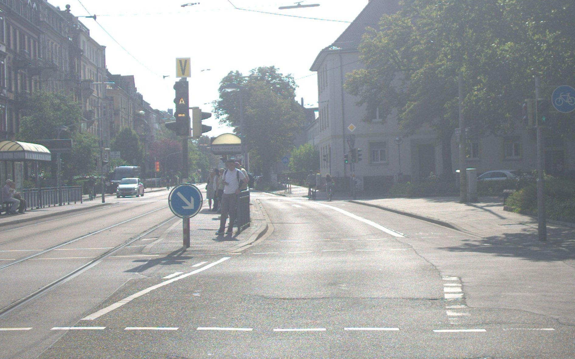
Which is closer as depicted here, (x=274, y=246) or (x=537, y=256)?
(x=537, y=256)

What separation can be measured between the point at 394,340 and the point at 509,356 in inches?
49.8

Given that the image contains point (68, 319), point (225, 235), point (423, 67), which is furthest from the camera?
point (423, 67)

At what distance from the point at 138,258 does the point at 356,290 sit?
6.47m

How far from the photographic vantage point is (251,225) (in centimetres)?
2524

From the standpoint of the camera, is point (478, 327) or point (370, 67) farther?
point (370, 67)

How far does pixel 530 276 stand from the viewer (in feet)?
48.7

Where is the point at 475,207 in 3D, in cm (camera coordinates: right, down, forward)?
(665, 99, 3701)

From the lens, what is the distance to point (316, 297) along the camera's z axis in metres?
12.6

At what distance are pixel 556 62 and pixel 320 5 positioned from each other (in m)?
16.2

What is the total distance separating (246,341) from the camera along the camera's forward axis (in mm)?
9387

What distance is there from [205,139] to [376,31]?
5147cm

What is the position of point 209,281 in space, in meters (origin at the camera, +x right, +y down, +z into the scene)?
(-1.09, 1.42, 14.62)

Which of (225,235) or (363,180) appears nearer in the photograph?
(225,235)

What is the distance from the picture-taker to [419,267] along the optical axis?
1651cm

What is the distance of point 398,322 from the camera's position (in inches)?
415

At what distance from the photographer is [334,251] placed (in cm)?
2006

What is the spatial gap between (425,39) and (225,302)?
185 ft

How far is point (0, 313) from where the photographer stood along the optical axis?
448 inches

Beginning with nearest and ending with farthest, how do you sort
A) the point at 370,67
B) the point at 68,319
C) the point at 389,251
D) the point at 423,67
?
the point at 68,319 < the point at 389,251 < the point at 423,67 < the point at 370,67

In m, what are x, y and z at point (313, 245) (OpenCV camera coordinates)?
(0.56, 1.39, 22.24)

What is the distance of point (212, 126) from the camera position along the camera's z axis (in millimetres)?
20792

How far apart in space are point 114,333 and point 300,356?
209 cm
